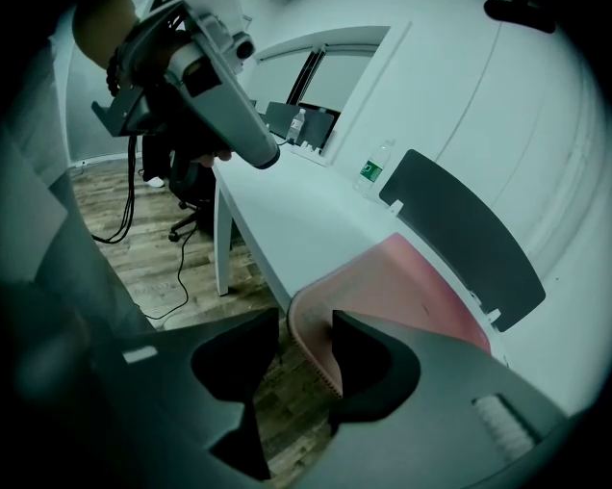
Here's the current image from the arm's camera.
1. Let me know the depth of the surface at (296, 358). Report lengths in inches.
Looks like 27.5in.
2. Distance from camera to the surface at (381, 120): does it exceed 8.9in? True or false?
true
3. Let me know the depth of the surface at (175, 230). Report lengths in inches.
I'd estimate 35.7in.
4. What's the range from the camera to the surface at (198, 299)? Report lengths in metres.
It's roughly 0.704m from the lens.
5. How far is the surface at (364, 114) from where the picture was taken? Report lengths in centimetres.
It's 57.8cm away.
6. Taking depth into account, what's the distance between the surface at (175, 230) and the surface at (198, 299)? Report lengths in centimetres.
Somewhere around 61.6cm.
